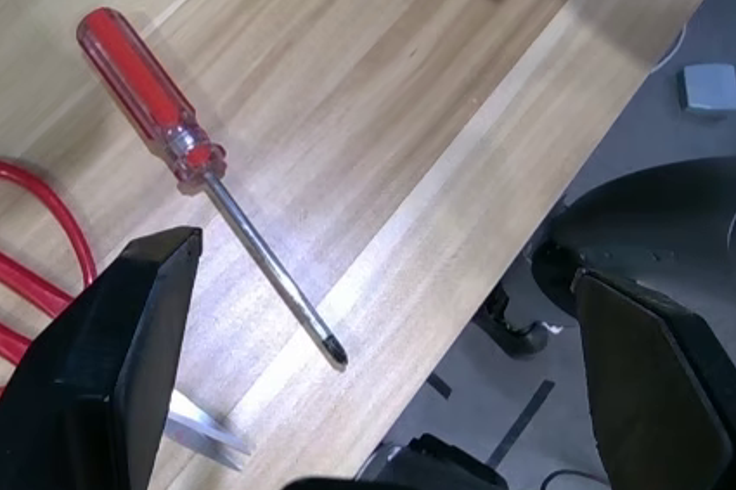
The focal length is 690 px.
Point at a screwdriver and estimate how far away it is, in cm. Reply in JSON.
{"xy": [163, 115], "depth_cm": 27.7}
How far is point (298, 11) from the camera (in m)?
0.31
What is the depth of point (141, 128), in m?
0.28
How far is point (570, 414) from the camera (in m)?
0.85
